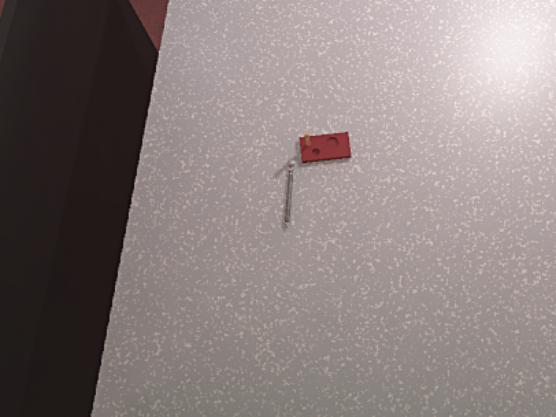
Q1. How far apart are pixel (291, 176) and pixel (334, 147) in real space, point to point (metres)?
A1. 0.092

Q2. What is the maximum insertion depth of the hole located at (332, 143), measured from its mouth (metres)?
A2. 0.004

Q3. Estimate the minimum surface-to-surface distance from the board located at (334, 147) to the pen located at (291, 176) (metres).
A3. 0.012

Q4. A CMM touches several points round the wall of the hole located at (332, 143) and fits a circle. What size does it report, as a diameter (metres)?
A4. 0.023

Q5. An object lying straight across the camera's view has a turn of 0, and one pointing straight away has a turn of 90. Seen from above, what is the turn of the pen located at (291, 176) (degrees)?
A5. 85

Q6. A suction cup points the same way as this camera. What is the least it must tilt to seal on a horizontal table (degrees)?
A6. 18

